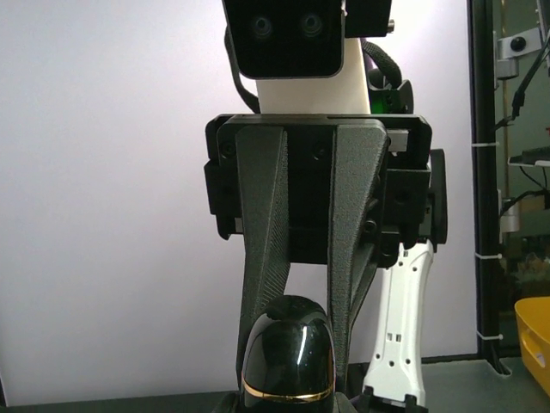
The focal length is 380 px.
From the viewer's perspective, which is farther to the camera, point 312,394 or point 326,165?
point 326,165

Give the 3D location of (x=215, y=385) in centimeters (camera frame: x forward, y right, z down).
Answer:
(75.8, -12.1, 36.4)

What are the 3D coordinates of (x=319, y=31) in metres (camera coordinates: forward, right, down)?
(0.137, 0.016, -0.064)

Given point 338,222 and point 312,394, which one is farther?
point 338,222

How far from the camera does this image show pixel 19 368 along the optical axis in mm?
781

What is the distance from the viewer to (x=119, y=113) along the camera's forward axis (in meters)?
0.70

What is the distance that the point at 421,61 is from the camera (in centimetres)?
65.1

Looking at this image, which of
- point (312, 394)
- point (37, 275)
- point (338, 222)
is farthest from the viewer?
point (37, 275)

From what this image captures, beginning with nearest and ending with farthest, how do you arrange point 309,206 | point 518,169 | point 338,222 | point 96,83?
1. point 338,222
2. point 309,206
3. point 518,169
4. point 96,83

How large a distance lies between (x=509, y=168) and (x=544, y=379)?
0.35m

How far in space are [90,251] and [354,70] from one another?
0.73 m

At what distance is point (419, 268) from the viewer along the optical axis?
1.541ft

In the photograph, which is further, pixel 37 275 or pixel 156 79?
pixel 37 275

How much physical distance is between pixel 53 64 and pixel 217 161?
0.70m

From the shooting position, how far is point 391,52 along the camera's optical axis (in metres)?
0.65

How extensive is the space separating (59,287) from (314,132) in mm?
781

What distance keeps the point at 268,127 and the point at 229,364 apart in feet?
2.31

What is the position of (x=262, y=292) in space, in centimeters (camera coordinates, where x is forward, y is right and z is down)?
(12.3, -0.4, 2.8)

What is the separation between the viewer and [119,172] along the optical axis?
2.354ft

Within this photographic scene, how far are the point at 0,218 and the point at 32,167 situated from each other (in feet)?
0.41

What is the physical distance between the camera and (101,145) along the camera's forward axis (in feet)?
2.34

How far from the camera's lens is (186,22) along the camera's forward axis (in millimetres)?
675

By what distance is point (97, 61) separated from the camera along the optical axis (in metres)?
0.69
